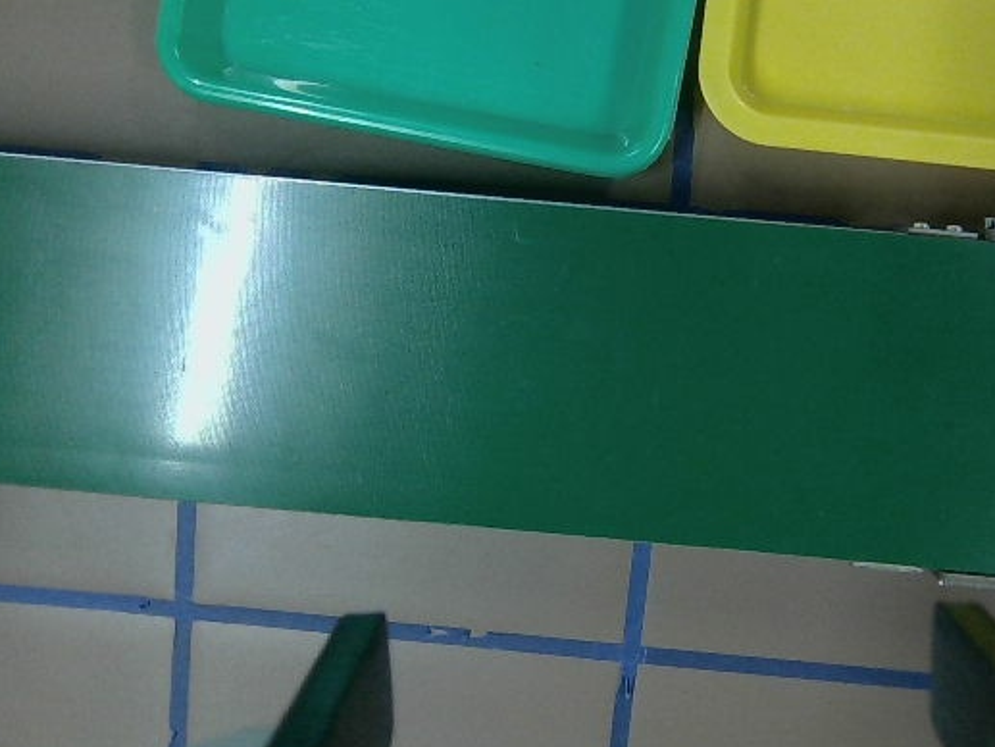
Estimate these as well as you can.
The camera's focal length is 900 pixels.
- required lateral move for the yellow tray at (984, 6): Right
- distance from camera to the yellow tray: 44 centimetres
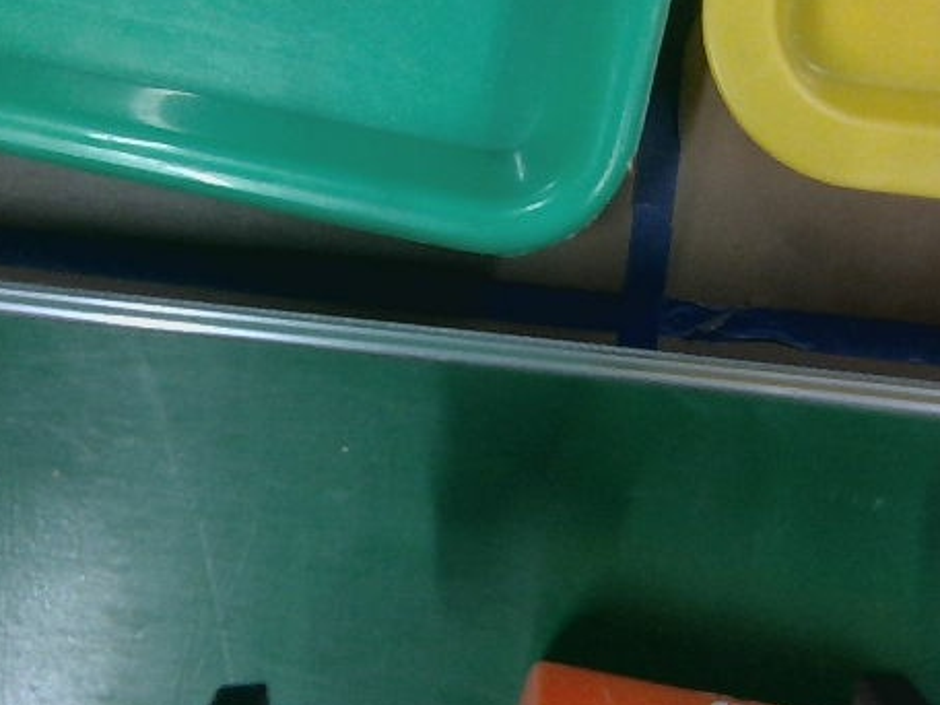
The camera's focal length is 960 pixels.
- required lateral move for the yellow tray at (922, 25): Right
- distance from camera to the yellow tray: 22 centimetres
